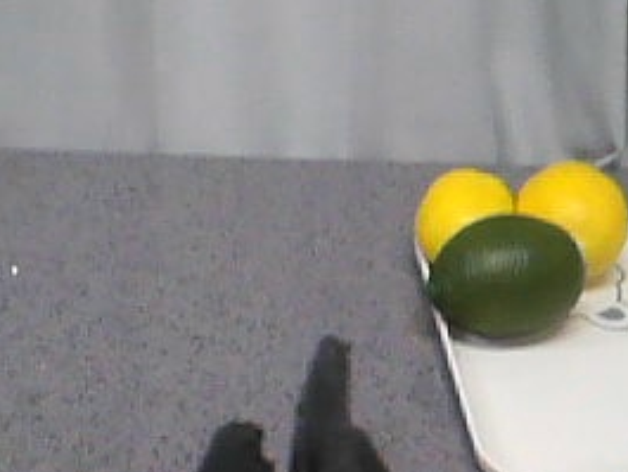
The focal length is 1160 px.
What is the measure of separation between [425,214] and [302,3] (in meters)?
0.194

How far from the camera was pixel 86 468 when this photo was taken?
20.44 inches

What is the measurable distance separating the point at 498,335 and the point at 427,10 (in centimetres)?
27.3

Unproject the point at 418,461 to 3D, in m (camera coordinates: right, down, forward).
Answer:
(0.048, 0.104, 0.537)

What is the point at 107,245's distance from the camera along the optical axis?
0.706 meters

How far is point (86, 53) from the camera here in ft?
2.598

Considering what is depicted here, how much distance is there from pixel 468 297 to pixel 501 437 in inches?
3.24

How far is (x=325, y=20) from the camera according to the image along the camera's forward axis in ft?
2.605

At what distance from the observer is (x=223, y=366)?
59.7 centimetres

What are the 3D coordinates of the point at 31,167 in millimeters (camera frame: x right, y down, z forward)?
(-194, -47, 799)

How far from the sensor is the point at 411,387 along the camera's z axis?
1.933 feet

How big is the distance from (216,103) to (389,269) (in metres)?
0.199

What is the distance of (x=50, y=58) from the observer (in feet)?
2.595

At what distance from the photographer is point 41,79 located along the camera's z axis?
31.41 inches

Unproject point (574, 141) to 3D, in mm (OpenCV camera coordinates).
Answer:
(191, -69, 854)

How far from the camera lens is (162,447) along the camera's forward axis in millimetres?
536

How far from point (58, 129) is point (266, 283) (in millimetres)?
231

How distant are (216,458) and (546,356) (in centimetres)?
52.2
